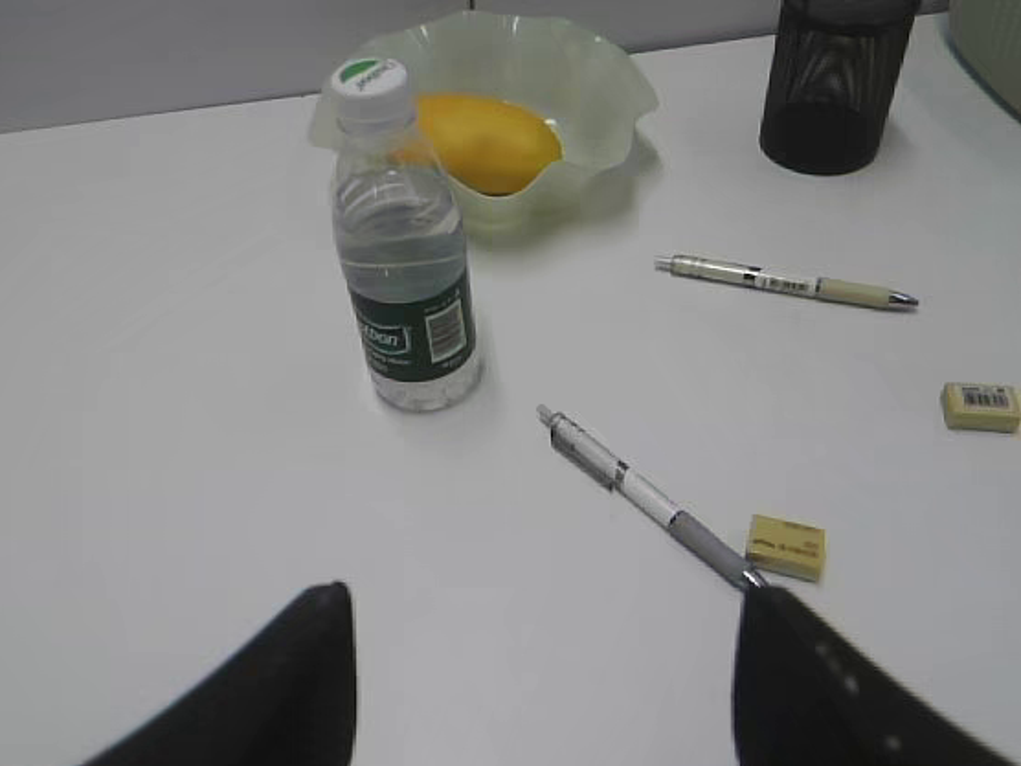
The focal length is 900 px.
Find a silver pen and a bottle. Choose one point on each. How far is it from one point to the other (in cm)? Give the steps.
Silver pen: at (695, 267), depth ≈ 53.0 cm
Bottle: at (397, 215), depth ≈ 38.1 cm
Gap in the image plane ≈ 15.4 cm
Depth gap = 53.0 - 38.1 = 14.9 cm
Total distance = √(gap in the image plane² + depth gap²) = √(15.4² + 14.9²) = 21.4 cm
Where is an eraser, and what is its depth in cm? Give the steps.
Location: (781, 546)
Opposite edges: (780, 574), (792, 522)
Size in pixels = √((792 - 780)² + (574 - 522)²) = 53 px
Actual size ≈ 2.4 cm
Depth = focal length × actual size / size in pixels = 900 × 2.4 / 53 = 40.8 cm
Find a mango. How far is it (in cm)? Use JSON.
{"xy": [494, 146], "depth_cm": 55.9}
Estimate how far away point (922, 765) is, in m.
0.08
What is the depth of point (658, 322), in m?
0.51
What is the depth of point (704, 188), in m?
0.59
